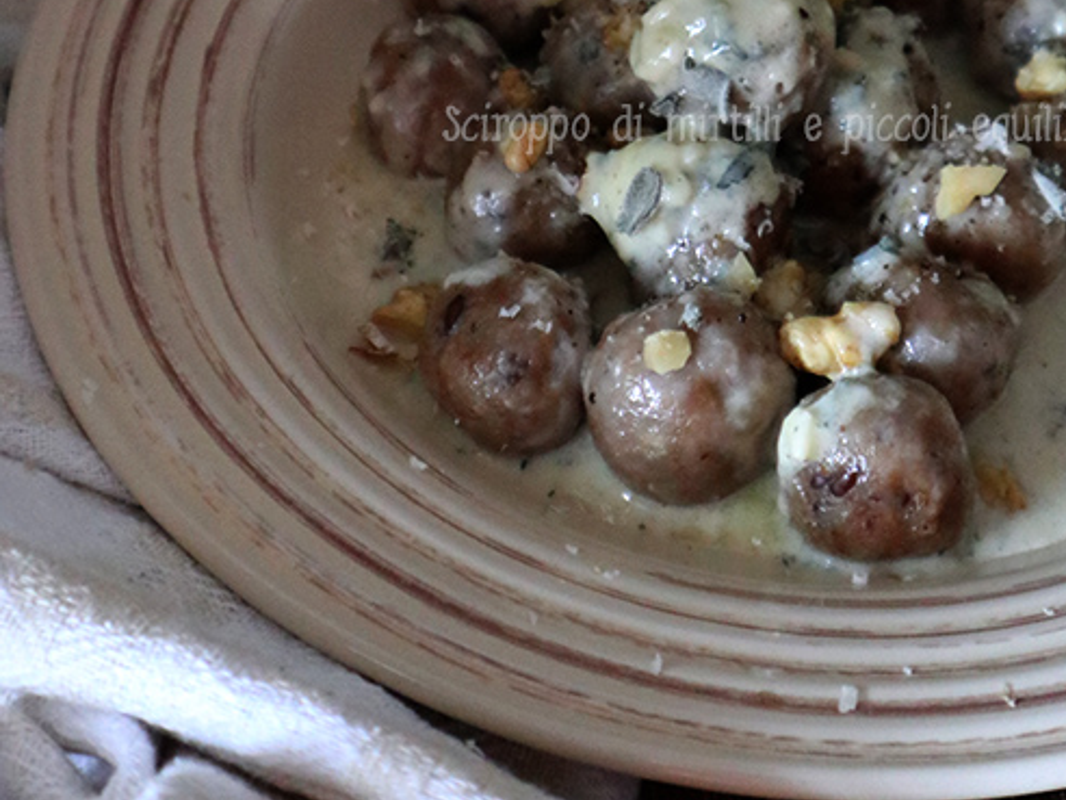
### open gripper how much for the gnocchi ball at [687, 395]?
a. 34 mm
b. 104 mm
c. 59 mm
a

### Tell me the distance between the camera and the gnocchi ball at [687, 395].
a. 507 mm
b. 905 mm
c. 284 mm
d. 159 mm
a

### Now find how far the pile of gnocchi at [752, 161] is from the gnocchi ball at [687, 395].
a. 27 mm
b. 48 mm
b

